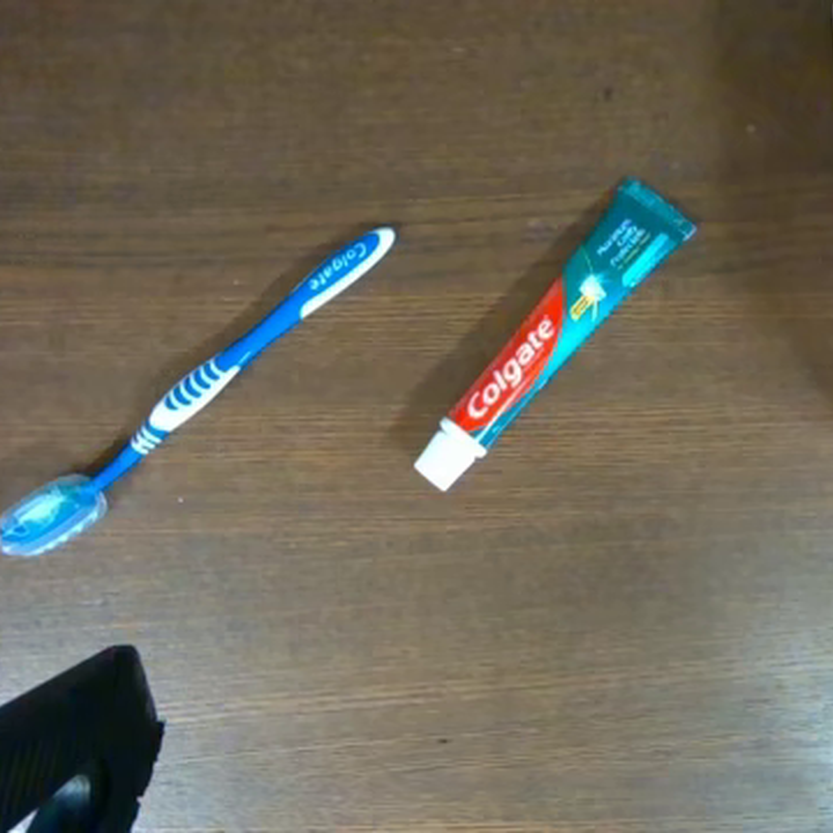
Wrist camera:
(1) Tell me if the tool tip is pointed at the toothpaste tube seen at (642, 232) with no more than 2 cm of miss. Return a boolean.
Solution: False
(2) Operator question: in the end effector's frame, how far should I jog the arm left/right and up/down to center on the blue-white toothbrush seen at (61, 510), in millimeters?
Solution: left by 172, then down by 82
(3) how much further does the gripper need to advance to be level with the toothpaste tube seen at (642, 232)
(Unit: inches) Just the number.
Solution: 9.0
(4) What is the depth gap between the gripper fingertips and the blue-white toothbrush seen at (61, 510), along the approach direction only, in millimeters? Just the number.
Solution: 165
